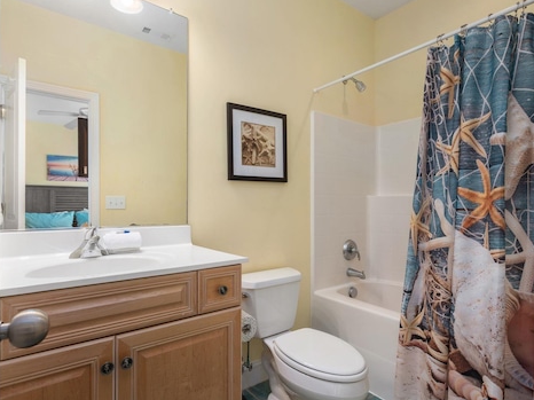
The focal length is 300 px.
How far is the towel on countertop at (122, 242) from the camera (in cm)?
134.5
